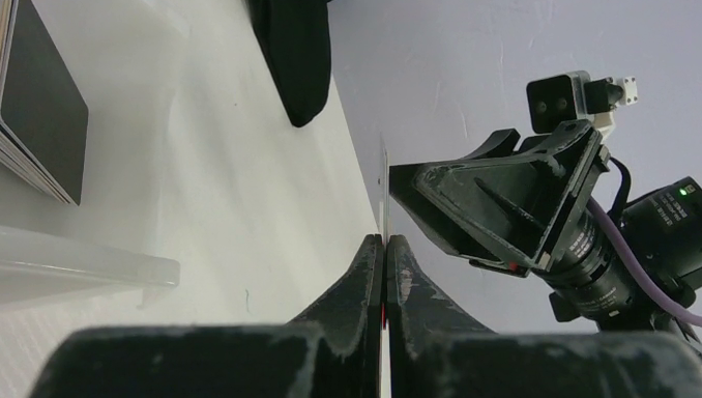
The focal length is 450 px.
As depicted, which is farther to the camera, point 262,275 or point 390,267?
point 262,275

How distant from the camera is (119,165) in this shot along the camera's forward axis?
228 mm

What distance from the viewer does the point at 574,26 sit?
0.60 metres

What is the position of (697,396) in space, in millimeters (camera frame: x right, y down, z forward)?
(23, 13, 28)

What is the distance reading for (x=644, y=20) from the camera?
57.3 centimetres

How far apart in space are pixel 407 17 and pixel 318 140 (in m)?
0.27

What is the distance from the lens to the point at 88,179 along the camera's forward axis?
0.759ft

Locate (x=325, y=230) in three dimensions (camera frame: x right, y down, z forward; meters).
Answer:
(-0.027, 0.035, 0.513)

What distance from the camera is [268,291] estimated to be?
377mm

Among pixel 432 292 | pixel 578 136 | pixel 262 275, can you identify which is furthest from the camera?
pixel 262 275

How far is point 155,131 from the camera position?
22.8 centimetres

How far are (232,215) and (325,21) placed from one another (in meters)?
0.36

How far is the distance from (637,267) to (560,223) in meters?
0.08

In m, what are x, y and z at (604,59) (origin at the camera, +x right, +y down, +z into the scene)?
(0.364, -0.200, 0.604)

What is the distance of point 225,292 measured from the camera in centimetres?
32.5

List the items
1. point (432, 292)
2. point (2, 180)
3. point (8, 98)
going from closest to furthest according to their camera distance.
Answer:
1. point (432, 292)
2. point (8, 98)
3. point (2, 180)

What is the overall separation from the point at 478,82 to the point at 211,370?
0.69 meters

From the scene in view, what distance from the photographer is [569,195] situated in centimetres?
25.2

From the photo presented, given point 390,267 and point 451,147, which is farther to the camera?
point 451,147

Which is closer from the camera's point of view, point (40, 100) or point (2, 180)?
point (40, 100)

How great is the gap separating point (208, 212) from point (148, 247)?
0.11 meters

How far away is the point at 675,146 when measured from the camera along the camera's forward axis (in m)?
0.61

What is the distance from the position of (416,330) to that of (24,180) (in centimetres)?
20.8
